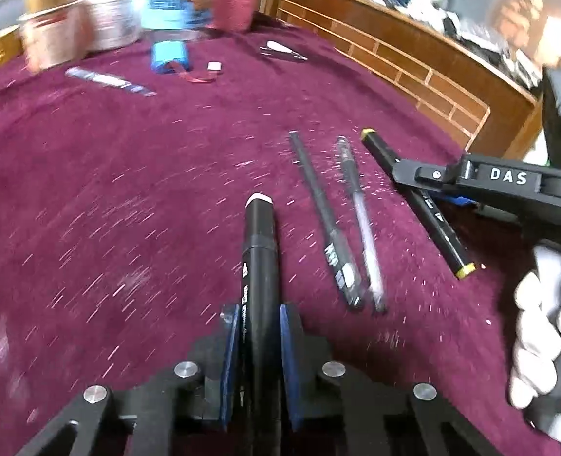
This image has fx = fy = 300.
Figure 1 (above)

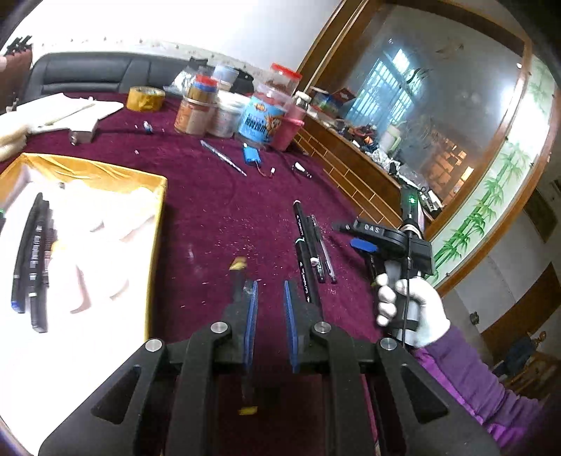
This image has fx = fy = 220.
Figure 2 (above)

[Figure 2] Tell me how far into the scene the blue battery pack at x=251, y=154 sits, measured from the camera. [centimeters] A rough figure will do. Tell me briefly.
Somewhere near 45 cm.

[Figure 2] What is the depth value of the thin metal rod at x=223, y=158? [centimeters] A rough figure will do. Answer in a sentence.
I'd say 41 cm.

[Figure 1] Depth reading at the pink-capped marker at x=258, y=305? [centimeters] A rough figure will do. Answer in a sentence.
That's 12 cm.

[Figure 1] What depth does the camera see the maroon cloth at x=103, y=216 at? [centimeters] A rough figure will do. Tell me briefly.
Around 15 cm.

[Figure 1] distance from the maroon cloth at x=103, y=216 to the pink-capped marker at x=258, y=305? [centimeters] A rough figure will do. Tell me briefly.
10 cm or so.

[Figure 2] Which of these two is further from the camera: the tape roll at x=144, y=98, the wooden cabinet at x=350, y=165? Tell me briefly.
Farther: the wooden cabinet

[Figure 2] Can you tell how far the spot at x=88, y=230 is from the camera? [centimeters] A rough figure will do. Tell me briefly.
Looks like 16 cm.

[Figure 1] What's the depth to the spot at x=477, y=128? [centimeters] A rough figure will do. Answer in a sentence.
I'd estimate 69 cm.

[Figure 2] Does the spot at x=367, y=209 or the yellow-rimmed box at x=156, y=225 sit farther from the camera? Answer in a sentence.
The farther one is the spot at x=367, y=209.

